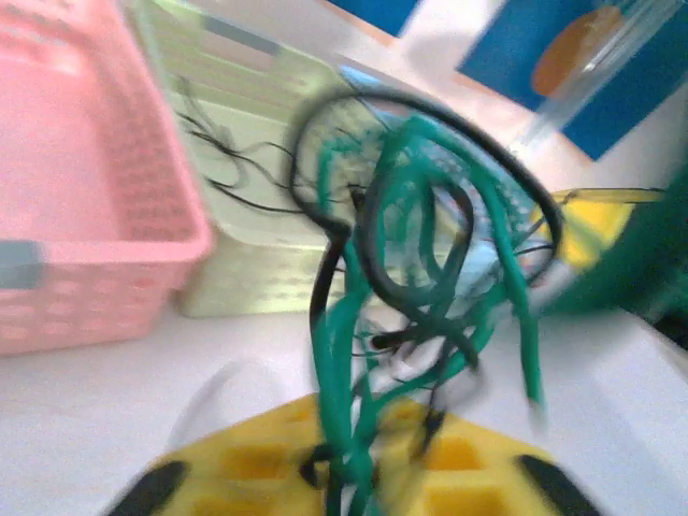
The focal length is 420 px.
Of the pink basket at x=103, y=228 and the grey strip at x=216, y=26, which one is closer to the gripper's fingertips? The pink basket.
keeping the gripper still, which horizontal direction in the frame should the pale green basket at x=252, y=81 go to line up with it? Right.
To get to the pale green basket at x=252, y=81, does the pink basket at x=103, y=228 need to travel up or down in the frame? Up.
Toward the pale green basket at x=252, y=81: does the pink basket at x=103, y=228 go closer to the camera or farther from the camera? Farther.
